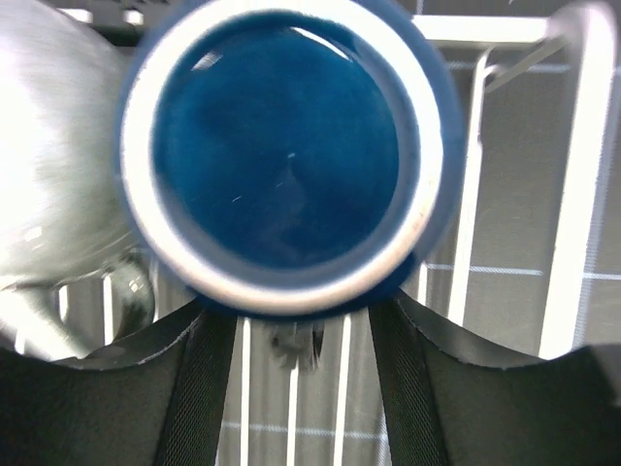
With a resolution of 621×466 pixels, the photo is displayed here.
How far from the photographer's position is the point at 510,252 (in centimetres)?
21.2

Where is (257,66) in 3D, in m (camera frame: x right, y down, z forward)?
(-0.012, -0.037, 0.082)

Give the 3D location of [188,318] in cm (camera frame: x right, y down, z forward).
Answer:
(-3.2, 2.2, 9.8)

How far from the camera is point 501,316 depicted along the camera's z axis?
21.7cm

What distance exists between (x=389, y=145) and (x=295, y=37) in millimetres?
30

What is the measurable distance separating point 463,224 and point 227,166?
0.529 feet

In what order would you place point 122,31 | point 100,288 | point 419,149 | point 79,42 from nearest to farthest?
point 419,149 → point 79,42 → point 122,31 → point 100,288

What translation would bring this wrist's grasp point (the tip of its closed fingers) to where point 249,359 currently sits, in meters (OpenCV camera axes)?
(-0.034, 0.057, 0.081)

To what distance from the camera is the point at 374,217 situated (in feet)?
0.28

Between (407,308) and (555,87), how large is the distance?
169 millimetres

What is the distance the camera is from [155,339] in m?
0.08

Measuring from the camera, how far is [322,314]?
0.09 metres

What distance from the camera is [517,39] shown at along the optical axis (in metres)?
0.13

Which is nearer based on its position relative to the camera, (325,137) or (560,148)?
(325,137)

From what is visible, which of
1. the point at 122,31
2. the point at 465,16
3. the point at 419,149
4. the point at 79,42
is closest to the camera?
the point at 419,149

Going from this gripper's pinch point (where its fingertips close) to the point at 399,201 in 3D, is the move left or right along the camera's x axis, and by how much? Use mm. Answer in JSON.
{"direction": "right", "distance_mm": 23}

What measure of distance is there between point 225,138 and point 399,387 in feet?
0.26

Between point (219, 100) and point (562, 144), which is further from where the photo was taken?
point (562, 144)

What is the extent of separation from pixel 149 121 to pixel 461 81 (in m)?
0.17

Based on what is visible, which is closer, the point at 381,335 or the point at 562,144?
the point at 381,335

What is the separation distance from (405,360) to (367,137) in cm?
5.5

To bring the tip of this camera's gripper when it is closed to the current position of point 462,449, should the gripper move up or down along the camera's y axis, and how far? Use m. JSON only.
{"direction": "down", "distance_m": 0.020}

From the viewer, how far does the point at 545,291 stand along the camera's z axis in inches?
8.41

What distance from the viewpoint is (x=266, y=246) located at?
0.297 ft

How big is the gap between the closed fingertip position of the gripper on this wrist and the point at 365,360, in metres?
0.10

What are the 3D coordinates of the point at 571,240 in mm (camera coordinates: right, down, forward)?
(78, 2, 114)

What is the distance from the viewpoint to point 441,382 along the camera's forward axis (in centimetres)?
7.1
